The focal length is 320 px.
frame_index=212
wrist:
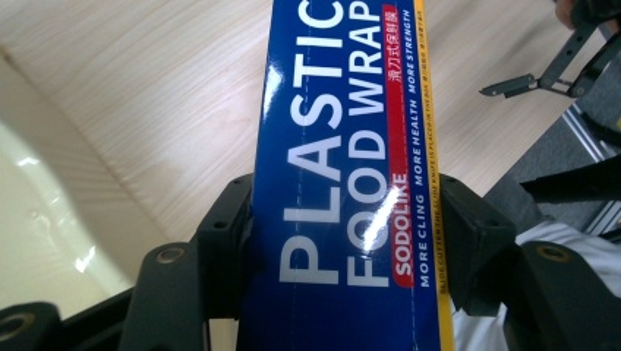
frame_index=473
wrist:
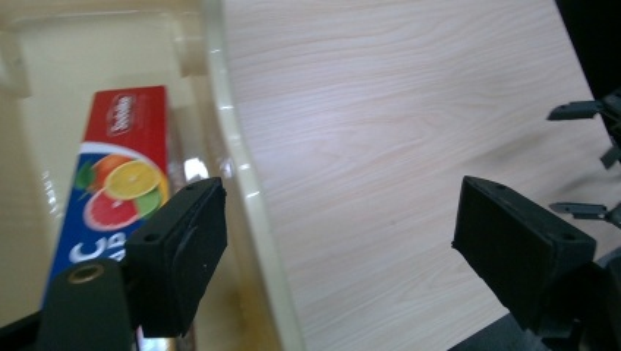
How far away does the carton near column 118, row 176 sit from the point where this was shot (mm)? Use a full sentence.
Seen from the camera, the carton near column 118, row 176 lies at a depth of 182 millimetres.
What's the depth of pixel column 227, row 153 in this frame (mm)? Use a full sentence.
The camera sees pixel column 227, row 153 at a depth of 169 millimetres.
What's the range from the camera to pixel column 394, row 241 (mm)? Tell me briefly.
Pixel column 394, row 241 sits 345 millimetres from the camera.
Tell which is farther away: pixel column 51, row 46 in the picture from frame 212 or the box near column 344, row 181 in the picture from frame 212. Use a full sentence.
Ranking pixel column 51, row 46 in the picture from frame 212 and the box near column 344, row 181 in the picture from frame 212 by depth, the farther comes out as pixel column 51, row 46 in the picture from frame 212.
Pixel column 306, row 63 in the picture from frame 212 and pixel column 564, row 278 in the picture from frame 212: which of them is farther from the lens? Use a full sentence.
When pixel column 306, row 63 in the picture from frame 212 and pixel column 564, row 278 in the picture from frame 212 are compared by camera distance, the farther is pixel column 306, row 63 in the picture from frame 212.
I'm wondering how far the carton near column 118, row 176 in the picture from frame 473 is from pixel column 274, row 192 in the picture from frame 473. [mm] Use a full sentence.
Taking depth into account, pixel column 274, row 192 in the picture from frame 473 and the carton near column 118, row 176 in the picture from frame 473 are 156 millimetres apart.
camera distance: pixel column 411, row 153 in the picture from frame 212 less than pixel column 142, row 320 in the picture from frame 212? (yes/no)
No.
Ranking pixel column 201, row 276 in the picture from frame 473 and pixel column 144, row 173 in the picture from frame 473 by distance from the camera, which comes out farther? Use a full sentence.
Comparing pixel column 201, row 276 in the picture from frame 473 with pixel column 144, row 173 in the picture from frame 473, the object at greater depth is pixel column 144, row 173 in the picture from frame 473.
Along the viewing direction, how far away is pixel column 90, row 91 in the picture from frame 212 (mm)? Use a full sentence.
The camera is separated from pixel column 90, row 91 in the picture from frame 212 by 284 millimetres.
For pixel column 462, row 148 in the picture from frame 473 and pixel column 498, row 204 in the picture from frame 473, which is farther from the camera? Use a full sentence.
Of the pair pixel column 462, row 148 in the picture from frame 473 and pixel column 498, row 204 in the picture from frame 473, the one farther out is pixel column 462, row 148 in the picture from frame 473.
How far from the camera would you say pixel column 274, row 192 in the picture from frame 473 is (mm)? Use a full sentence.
The estimated depth of pixel column 274, row 192 in the picture from frame 473 from the camera is 318 millimetres.
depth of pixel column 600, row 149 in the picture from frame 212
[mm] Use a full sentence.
The range from the camera to pixel column 600, row 149 in the picture from frame 212 is 1133 millimetres.
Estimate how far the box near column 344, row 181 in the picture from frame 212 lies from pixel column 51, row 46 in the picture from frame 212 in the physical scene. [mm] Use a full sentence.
The vector from pixel column 51, row 46 in the picture from frame 212 to the box near column 344, row 181 in the picture from frame 212 has a length of 324 millimetres.
